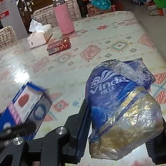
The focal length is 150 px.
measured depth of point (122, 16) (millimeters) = 650
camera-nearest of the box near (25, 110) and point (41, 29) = box near (25, 110)
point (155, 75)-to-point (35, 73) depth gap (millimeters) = 190
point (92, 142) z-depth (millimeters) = 86
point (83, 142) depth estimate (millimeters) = 83
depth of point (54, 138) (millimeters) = 77
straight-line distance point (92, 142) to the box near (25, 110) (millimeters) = 148
